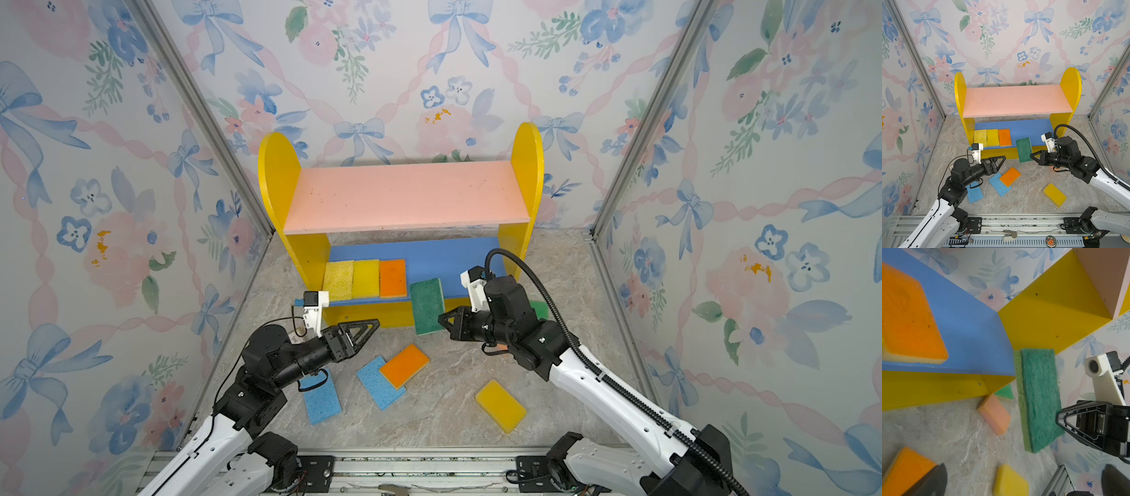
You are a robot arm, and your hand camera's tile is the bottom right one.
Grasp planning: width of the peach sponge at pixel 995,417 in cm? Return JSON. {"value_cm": 7.2}
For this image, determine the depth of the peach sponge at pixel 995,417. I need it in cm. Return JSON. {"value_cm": 46.3}
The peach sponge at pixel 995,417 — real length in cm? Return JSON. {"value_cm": 10.9}
